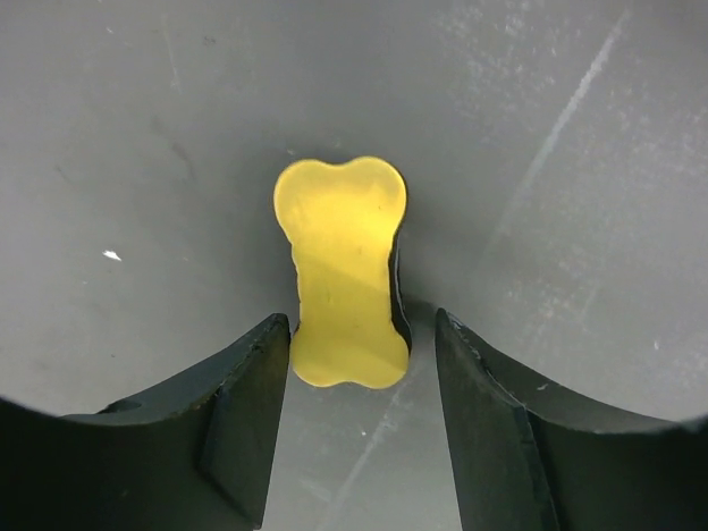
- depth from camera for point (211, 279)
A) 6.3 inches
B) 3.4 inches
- A) 6.3 inches
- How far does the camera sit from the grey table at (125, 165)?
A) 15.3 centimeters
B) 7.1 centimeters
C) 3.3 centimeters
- A) 15.3 centimeters
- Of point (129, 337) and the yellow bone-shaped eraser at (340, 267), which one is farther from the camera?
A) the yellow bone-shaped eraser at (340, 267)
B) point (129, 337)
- B) point (129, 337)
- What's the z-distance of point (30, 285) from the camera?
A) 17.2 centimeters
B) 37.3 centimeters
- A) 17.2 centimeters
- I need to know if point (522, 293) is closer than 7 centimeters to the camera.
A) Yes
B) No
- B) No
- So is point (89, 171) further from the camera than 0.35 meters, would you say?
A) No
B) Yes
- A) No
